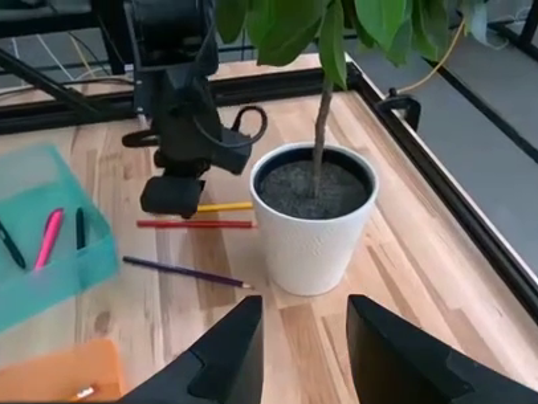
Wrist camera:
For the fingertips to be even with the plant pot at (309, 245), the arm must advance 30.2 cm.
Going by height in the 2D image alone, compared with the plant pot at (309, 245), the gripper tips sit lower.
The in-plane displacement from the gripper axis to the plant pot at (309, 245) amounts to 2.9 cm to the right and 10.0 cm down.
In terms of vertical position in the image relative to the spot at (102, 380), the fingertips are further up.
